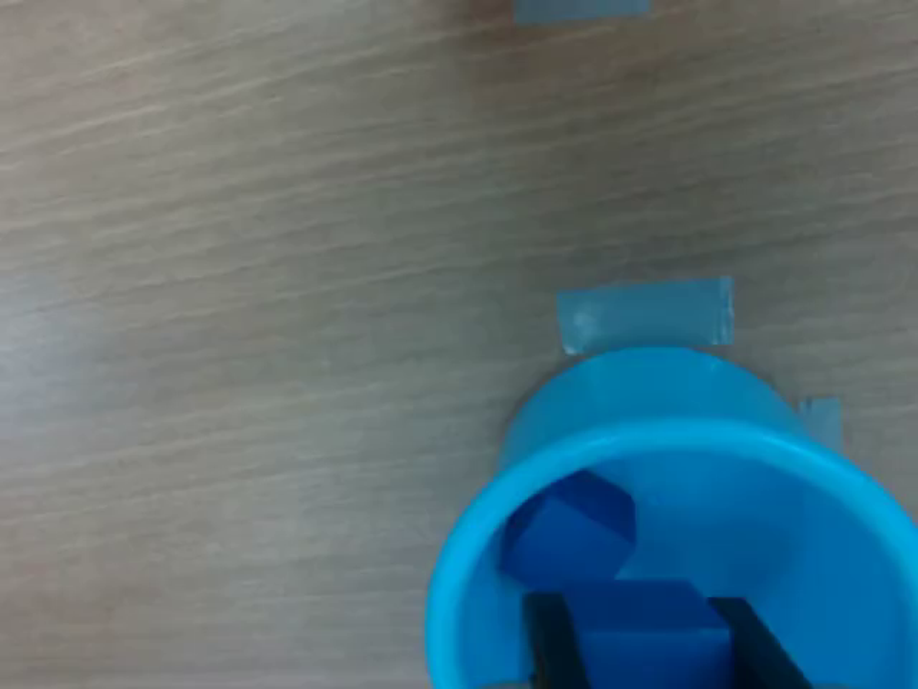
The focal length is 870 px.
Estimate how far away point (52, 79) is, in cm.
23.0
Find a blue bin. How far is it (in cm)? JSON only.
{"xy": [753, 513], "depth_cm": 23.6}
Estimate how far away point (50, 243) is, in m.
0.245
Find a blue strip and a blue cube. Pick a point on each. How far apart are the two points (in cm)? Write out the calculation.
Blue strip: pixel (683, 312), depth: about 22.6 cm
Blue cube: pixel (568, 537), depth: about 21.9 cm
Gap in the image plane: about 6.4 cm
Depth gap = 22.6 - 21.9 = 0.7 cm
Distance = sqrt(gap in the image plane^2 + depth gap^2) = sqrt(6.4^2 + 0.7^2) = 6.4 cm
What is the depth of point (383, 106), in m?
0.221
